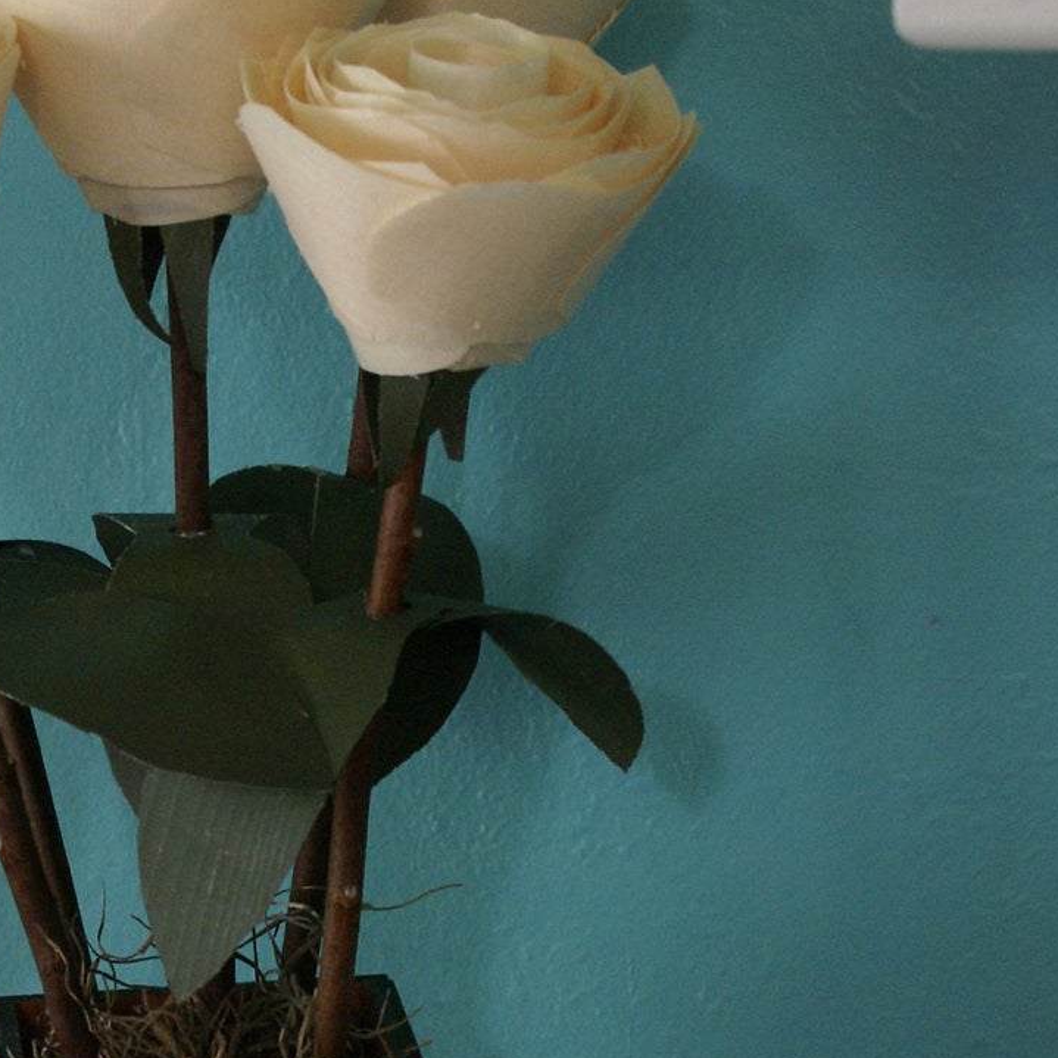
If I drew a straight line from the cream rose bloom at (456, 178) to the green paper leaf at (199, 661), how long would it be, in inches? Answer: 3.5 inches
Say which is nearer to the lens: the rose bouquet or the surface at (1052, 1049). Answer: the rose bouquet
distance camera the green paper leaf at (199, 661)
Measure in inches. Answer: 21.5 inches
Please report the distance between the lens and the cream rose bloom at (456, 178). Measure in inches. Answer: 19.7 inches
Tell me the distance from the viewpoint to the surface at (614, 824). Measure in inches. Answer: 26.4 inches
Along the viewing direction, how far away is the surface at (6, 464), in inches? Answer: 26.8 inches
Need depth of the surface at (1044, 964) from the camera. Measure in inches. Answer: 25.9 inches
